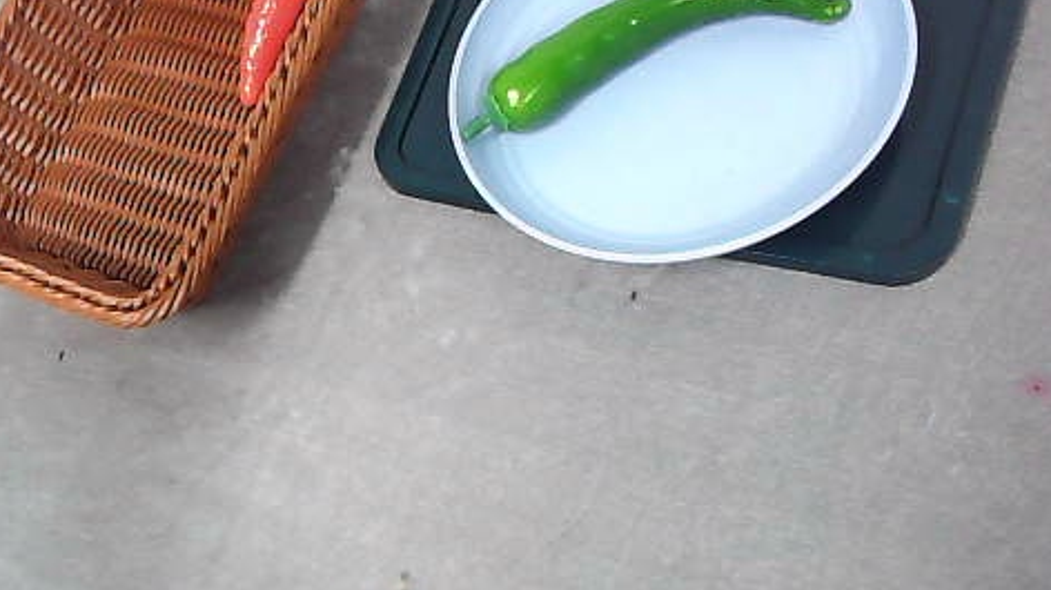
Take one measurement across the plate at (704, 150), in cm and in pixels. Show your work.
Physical size ≈ 19.5 cm
Edges: (450, 81), (911, 81)
Size in the image = 911 − 450 = 461 px
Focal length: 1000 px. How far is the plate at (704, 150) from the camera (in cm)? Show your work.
Distance from the camera = focal length × physical size / size in the image = 1000 × 19.5 / 461 = 42.3 cm
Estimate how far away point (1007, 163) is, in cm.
41.4
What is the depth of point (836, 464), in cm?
40.0
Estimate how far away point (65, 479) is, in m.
0.51
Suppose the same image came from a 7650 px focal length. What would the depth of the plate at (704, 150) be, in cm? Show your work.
Distance from the camera = focal length × physical size / size in the image = 7650 × 19.5 / 461 = 323.6 cm
